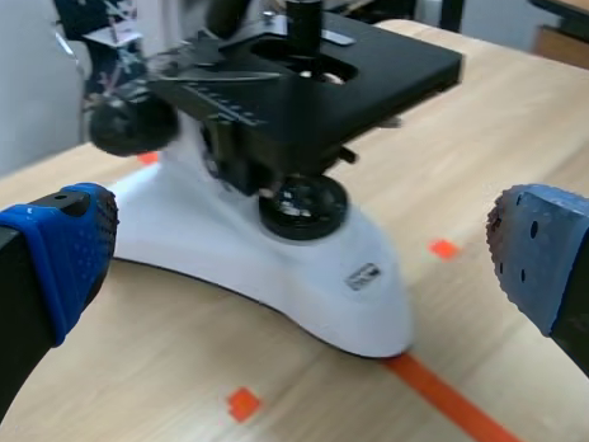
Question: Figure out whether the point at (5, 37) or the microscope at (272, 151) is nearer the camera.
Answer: The microscope at (272, 151).

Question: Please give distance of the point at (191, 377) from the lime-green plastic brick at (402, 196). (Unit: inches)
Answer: I don't see a lime-green plastic brick.

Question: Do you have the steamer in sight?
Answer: No.

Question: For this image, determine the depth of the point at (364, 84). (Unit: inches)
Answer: Roughly 10.9 inches.

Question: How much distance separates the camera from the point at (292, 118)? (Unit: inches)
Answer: Roughly 9.9 inches.

